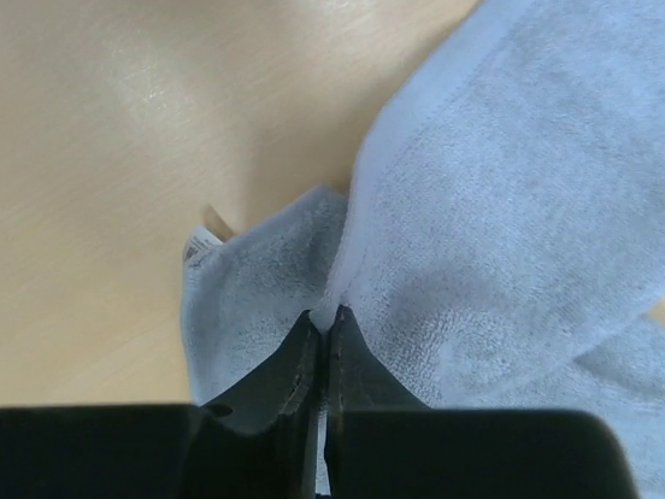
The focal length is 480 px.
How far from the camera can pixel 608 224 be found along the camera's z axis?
16.2 cm

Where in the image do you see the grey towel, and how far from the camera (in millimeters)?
(524,206), 166 millimeters

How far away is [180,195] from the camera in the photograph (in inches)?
7.34

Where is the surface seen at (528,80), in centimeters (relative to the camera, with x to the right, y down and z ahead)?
(6.6, -5.7, 15.9)

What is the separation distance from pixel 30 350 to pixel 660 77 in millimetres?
269

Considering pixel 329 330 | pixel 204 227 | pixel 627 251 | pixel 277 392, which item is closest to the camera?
pixel 277 392

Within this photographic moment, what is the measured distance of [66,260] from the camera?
196 millimetres

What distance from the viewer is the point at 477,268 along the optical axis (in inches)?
6.70

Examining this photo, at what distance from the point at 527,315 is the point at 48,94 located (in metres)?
0.189

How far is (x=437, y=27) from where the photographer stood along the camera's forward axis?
0.166 meters

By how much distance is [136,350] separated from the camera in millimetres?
210

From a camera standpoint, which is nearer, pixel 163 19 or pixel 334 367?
pixel 334 367

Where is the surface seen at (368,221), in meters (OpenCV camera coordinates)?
(0.013, -0.010, 0.169)

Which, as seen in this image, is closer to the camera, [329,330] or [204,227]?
[329,330]

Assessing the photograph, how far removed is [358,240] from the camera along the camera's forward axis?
0.167 m

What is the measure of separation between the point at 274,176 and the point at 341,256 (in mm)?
45

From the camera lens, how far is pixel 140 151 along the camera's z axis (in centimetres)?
18.1

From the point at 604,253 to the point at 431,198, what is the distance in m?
0.063
